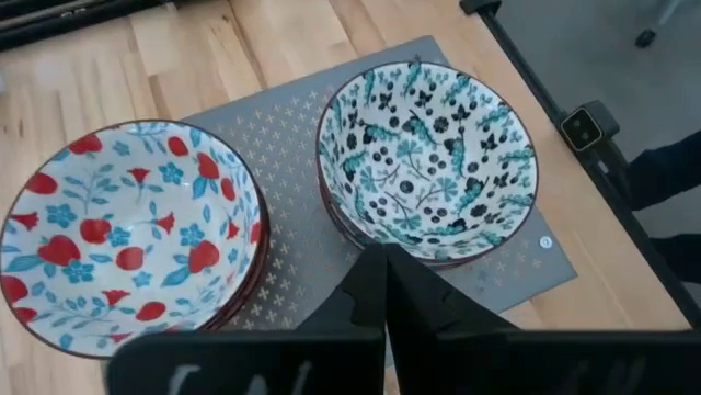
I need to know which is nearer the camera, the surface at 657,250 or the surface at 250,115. surface at 250,115
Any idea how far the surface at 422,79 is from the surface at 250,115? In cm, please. 14.5
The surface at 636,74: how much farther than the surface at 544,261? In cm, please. 129.2
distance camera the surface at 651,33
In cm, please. 158.4
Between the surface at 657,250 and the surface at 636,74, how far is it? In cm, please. 156.8
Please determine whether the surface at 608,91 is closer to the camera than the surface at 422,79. no
